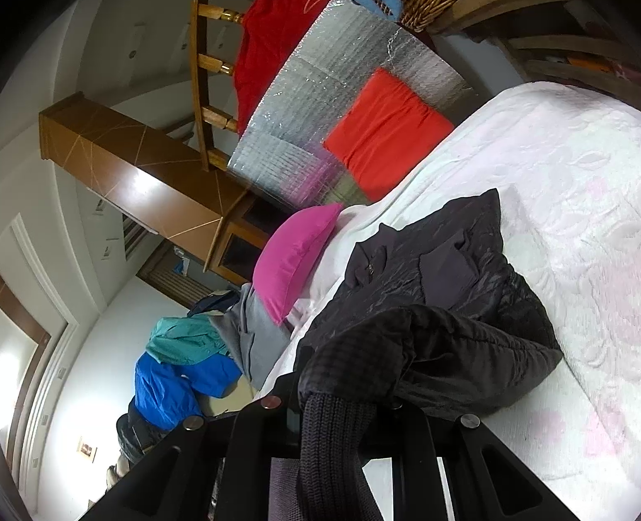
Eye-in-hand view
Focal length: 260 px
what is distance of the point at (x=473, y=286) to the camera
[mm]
~236mm
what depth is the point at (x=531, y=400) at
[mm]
~145mm
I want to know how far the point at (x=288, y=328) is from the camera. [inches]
~36.4in
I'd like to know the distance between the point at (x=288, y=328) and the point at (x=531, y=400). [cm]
~85.1cm
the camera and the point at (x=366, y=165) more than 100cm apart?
Nope
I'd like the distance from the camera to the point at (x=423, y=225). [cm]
~44.4cm
